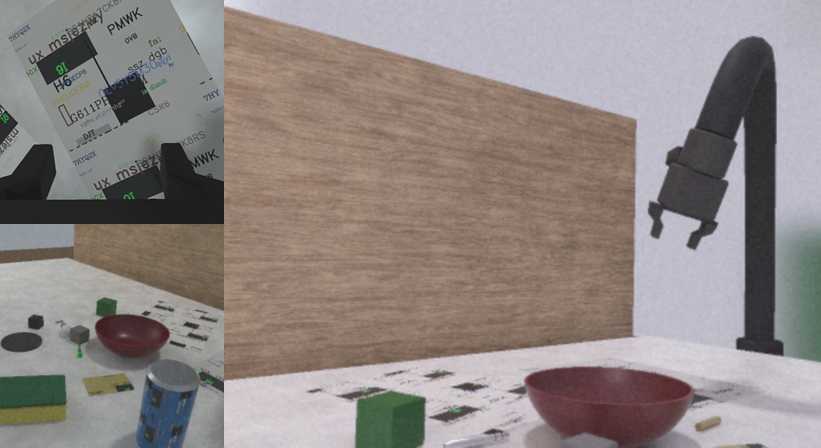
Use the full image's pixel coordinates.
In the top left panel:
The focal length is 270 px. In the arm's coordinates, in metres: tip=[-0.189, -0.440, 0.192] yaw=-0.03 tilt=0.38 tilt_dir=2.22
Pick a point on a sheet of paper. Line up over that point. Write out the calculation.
Sheet of paper: at (127, 85)
Going straight down, the gripper lands at: (160, 106)
Error right in the picture ≈ -0.040 m
Error up in the picture ≈ 0.026 m
Picture right, in the arm's axes = (cos(yaw), sin(yaw)) = (cos(-0.03), sin(-0.03)) = (1.000, -0.030)
Picture up, in the arm's axes = (-sin(yaw), cos(yaw)) = (0.030, 1.000)
Move = error right × picture right + error up × picture up = -0.040 × (1.000, -0.030) + 0.026 × (0.030, 1.000) = (-0.039, 0.027) m
Goal = tip + move = (-0.189, -0.440) + (-0.039, 0.027) = (-0.228, -0.413) m
Length of the move = √((-0.039)² + 0.027²) = 0.047 m
Lined up to begin with (within 0.02 m)? 0.047 ≥ 0.02, so no
